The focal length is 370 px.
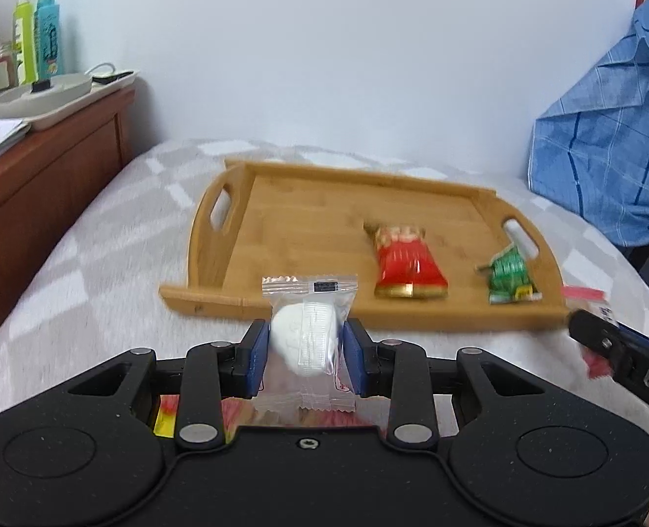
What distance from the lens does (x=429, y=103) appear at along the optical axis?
0.63 m

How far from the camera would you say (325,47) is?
0.56 metres

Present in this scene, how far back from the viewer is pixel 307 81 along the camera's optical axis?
60.0cm

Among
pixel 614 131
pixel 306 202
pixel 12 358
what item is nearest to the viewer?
pixel 12 358

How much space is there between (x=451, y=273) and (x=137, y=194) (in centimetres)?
39.4

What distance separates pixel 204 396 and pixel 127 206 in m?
0.41

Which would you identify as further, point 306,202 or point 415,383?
point 306,202

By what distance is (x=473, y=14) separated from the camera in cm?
51.6

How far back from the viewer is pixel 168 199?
42.3 cm

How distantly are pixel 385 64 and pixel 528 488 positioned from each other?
67.0 centimetres

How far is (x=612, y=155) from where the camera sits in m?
0.60

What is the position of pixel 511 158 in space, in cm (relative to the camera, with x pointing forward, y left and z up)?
(69.6, -40.7, 22.0)

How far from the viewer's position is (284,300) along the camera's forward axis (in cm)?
16.0

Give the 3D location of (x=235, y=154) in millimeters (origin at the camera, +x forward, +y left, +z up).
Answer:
(558, 142, 174)

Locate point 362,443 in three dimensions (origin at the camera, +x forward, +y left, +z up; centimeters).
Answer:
(6.1, -0.7, -3.3)

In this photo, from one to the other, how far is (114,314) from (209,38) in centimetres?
51.5

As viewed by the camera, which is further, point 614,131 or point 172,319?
point 614,131

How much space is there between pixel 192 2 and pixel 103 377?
658 millimetres

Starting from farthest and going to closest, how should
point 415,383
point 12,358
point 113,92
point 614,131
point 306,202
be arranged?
point 614,131, point 113,92, point 306,202, point 12,358, point 415,383

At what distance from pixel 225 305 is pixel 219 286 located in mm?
35

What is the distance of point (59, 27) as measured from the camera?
1.402 ft

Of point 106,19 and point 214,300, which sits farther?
point 106,19

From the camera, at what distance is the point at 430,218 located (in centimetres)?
42.6
